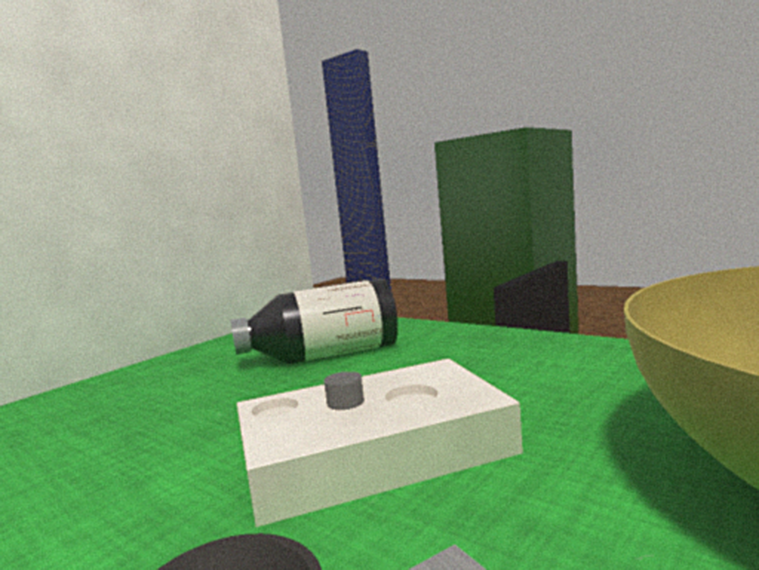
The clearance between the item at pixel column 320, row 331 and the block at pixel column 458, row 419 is 4.6 in.
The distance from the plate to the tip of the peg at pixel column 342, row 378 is 0.6 in.
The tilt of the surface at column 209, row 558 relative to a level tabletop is 50°.
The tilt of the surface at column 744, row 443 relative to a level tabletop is 64°.
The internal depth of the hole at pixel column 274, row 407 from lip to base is 0.2 in.
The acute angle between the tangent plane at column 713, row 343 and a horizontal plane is 56°.
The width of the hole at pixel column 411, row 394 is 1.2 in.
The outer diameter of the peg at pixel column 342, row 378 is 0.8 in.
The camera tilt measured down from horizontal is 10°.
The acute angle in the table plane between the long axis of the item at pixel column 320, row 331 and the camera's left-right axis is 17°.
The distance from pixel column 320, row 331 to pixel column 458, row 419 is 7.9 in.
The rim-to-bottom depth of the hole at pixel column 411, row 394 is 0.2 in.
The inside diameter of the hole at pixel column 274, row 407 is 1.0 in.
